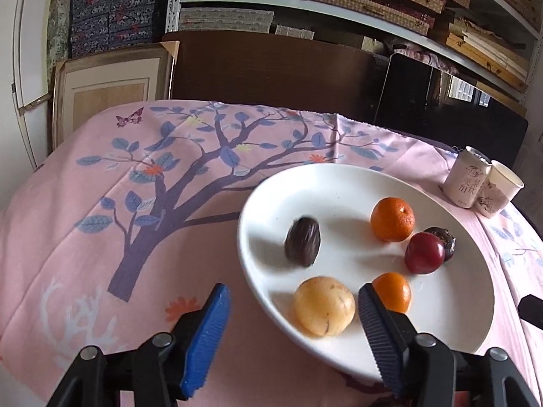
1. What horizontal direction, left or right, takes the white oval plate @ (340, 187) to the red plum in this picture?
right
2. Estimate the width of the dark brown passion fruit @ (302, 241): is it below 5 cm?
Yes
3. Would a person carrying the red plum over to the dark brown passion fruit @ (302, 241) have to move it toward the right or the left side of the photo?
left
